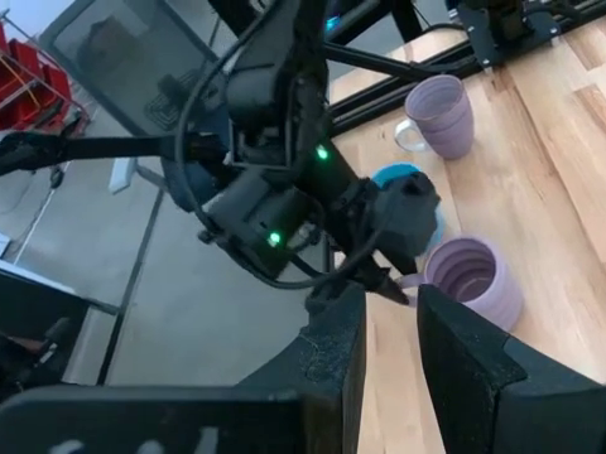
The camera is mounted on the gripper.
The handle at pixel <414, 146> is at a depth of 61.6 cm.
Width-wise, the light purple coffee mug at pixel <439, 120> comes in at 9.6 cm.
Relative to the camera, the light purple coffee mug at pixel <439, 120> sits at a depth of 54.7 cm.
